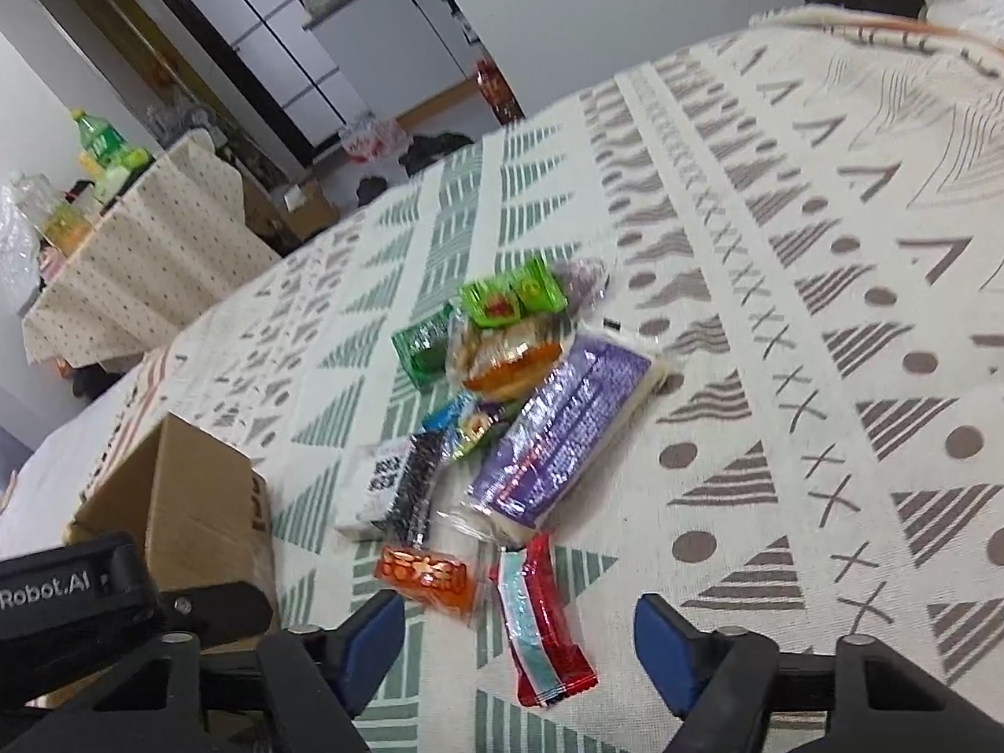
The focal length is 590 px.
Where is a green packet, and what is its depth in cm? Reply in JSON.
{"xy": [495, 303], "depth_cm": 33.9}
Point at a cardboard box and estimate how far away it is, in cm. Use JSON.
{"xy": [189, 498], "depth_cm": 30.5}
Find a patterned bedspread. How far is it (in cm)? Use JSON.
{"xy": [880, 256], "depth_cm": 24.8}
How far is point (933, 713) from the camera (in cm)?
5.6
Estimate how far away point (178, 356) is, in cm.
78.3
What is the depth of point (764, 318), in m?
0.271
